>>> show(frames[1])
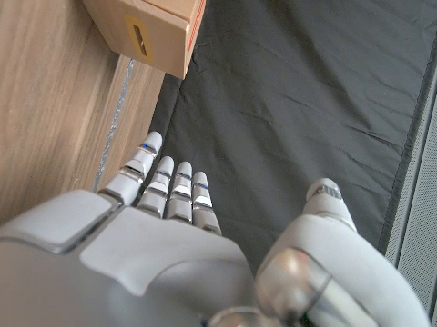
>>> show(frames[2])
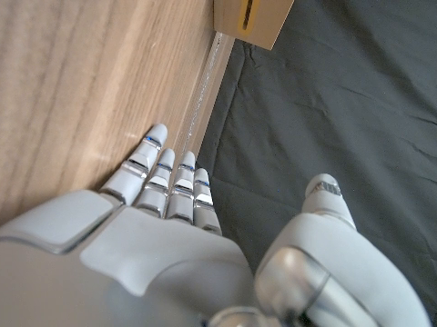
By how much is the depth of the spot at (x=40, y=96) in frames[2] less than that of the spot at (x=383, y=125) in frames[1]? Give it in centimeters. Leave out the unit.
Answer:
65.9
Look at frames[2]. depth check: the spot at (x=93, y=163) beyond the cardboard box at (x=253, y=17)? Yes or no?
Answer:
No.
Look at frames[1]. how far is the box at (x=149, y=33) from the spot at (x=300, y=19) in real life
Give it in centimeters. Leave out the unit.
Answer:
67.3
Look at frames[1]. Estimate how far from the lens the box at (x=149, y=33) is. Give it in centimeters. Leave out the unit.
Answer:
17.6
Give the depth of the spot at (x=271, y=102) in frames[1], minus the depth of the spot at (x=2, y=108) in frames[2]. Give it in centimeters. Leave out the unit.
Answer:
58.9
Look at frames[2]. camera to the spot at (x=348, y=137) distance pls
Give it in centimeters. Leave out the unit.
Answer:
66.4
